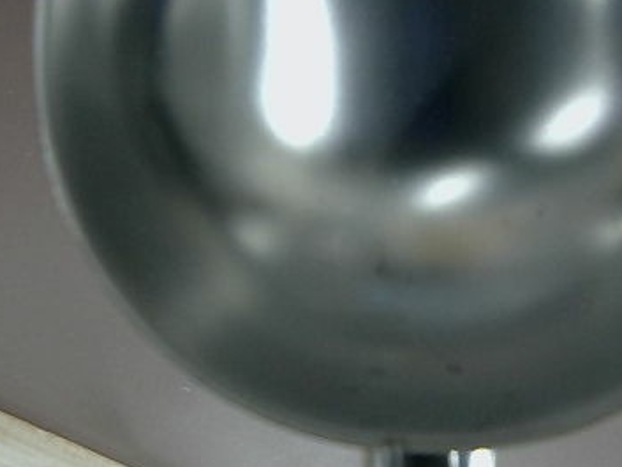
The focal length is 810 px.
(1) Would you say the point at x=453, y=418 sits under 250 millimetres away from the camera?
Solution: yes
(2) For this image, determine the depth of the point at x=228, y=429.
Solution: 499 millimetres
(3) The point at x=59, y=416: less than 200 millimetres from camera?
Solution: no
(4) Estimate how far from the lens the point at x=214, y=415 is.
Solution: 489 millimetres
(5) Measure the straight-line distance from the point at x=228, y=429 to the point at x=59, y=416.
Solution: 98 millimetres
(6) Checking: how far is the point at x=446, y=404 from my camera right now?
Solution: 190 millimetres
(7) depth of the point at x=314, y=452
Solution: 517 millimetres
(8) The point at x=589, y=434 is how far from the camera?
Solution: 503 millimetres
